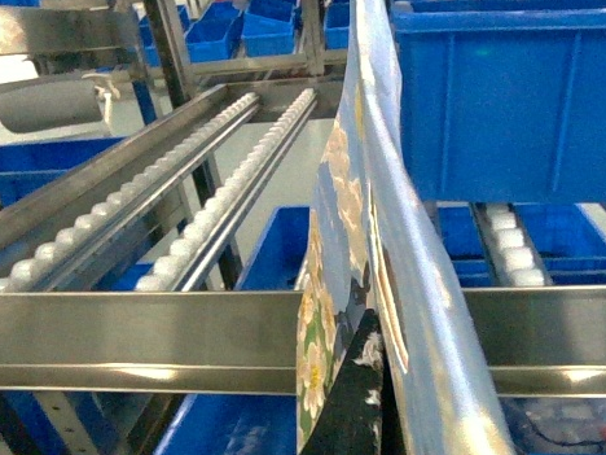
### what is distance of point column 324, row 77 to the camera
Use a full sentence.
Point column 324, row 77 has a depth from the camera of 1227 mm.

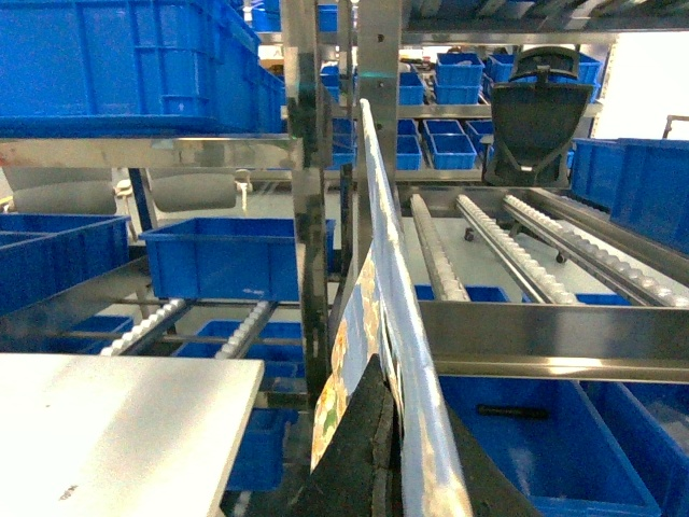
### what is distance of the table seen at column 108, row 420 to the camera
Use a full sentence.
The table seen at column 108, row 420 has a depth from the camera of 560 mm.

